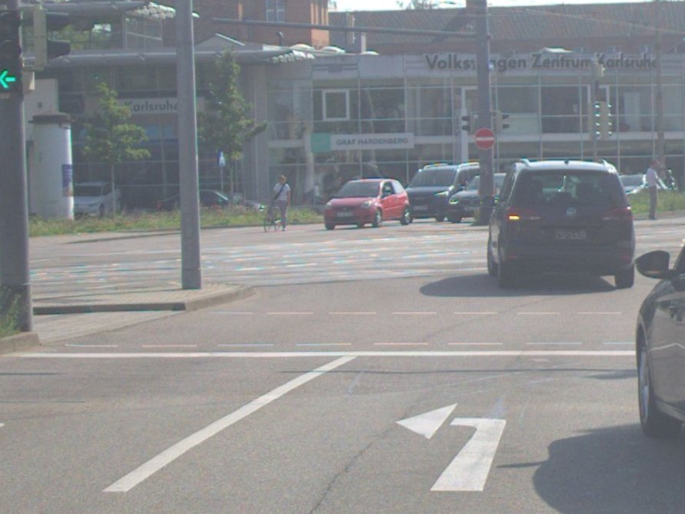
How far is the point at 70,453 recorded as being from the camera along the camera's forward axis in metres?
14.4

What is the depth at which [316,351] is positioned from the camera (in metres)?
22.8

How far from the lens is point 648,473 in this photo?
13289mm

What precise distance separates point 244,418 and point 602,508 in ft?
15.5

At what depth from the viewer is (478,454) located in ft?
46.8

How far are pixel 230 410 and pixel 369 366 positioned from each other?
13.1 ft

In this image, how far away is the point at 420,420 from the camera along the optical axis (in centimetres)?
1625

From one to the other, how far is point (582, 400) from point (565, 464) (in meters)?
3.96

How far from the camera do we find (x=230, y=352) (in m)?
22.8

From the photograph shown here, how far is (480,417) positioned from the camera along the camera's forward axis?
650 inches

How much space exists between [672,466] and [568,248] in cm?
2126

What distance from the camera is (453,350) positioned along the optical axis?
22816mm

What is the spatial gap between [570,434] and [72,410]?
348cm

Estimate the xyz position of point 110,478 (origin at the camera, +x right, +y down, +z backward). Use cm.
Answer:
(-114, 108, -1312)

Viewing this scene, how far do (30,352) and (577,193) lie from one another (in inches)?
532

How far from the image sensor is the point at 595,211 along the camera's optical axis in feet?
114

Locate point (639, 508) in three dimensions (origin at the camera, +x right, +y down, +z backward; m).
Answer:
(1.35, 1.14, -11.97)

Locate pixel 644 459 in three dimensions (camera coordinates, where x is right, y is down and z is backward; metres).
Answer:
(1.62, 1.08, -14.11)
